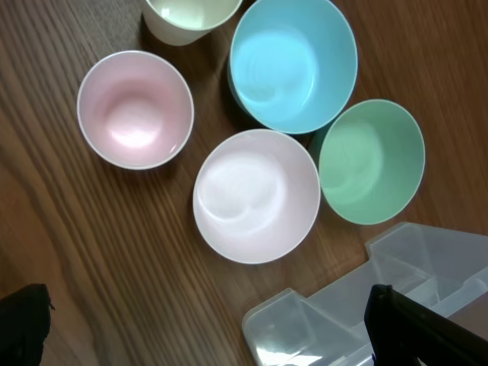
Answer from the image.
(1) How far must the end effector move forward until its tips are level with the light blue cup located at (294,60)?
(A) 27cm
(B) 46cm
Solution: (A) 27cm
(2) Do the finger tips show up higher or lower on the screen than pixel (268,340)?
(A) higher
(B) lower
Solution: (A) higher
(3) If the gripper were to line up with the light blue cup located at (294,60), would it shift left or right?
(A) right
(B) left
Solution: (A) right
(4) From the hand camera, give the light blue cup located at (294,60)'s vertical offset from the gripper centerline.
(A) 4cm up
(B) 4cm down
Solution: (A) 4cm up
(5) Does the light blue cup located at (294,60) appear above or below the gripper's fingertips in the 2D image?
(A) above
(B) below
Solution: (A) above
